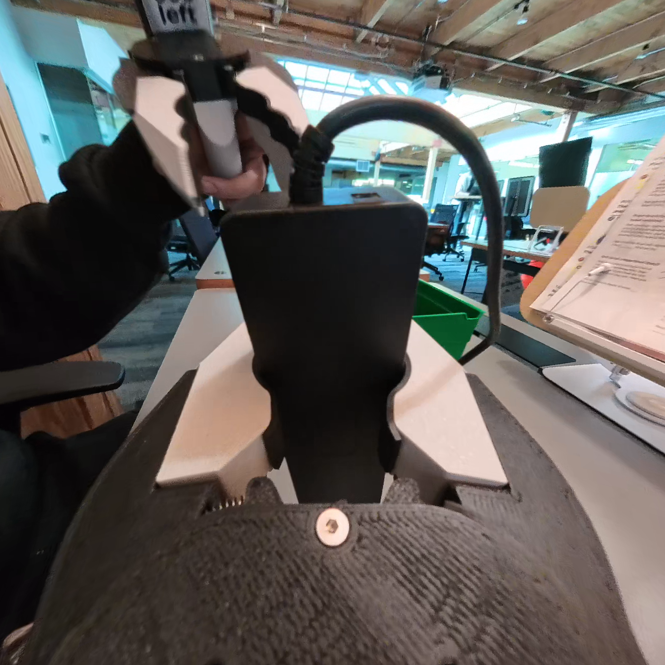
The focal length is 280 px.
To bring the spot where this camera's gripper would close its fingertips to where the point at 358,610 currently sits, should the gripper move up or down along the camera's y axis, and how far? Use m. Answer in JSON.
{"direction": "down", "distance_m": 0.055}

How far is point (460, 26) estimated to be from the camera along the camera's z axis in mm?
3855

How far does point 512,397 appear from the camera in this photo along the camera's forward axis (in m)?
0.40

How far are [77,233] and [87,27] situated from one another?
6.10m

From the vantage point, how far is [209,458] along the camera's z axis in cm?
6.4

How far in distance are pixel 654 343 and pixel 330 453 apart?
38.9 cm

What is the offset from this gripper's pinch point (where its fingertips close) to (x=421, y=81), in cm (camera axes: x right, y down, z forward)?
(140.5, -394.8, 425.9)

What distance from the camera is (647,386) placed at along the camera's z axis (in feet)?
1.39

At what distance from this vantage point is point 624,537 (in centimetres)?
22.9

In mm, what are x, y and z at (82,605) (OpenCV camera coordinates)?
(-39, 43, 44)

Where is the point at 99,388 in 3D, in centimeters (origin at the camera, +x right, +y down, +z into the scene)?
(-36.0, 8.7, 43.1)

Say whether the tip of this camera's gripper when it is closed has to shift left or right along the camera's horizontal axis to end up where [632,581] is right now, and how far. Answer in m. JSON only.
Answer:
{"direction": "right", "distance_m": 0.217}

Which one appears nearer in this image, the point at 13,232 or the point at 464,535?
the point at 464,535

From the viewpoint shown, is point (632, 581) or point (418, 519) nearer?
point (418, 519)

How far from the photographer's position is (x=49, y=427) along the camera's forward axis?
70.9 centimetres

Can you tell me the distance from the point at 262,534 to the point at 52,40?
6138 mm

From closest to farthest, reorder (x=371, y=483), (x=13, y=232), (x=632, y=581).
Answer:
(x=371, y=483) → (x=632, y=581) → (x=13, y=232)

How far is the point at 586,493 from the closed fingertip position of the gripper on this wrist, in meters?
0.31

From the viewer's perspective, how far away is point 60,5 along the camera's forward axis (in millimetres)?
3375

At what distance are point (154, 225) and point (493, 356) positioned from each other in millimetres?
536

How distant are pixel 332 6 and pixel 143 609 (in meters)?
6.00

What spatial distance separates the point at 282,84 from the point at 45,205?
0.26 meters

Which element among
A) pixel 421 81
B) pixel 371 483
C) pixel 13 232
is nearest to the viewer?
pixel 371 483

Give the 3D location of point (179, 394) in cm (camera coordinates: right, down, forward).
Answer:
(-4.4, 1.8, 8.1)

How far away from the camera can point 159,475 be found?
6.1 centimetres

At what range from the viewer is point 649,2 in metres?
3.55

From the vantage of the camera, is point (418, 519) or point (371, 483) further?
point (371, 483)
